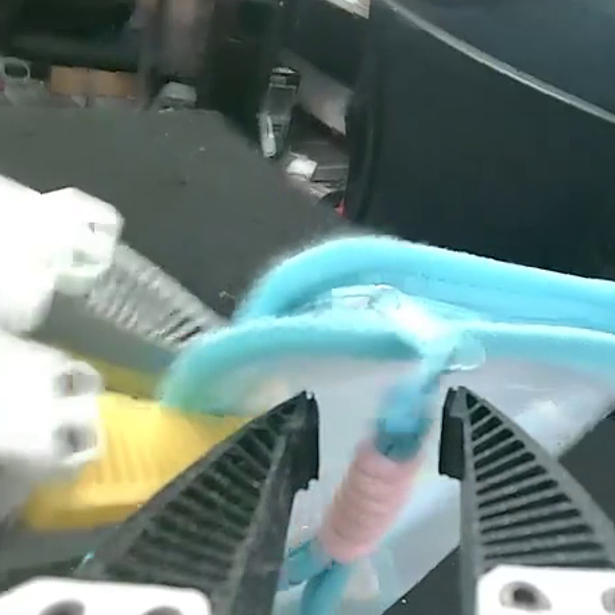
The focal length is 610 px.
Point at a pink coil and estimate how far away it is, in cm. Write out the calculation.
Pixel: (376, 486)
Edges: (338, 488), (395, 516)
Size in pixels = √((395 − 338)² + (516 − 488)²) = 64 px
Actual size ≈ 1.5 cm
Distance = focal length × actual size / size in pixels = 610 × 1.5 / 64 = 14.3 cm
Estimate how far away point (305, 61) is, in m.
2.623
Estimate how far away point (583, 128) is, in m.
0.689
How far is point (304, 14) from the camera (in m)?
2.488
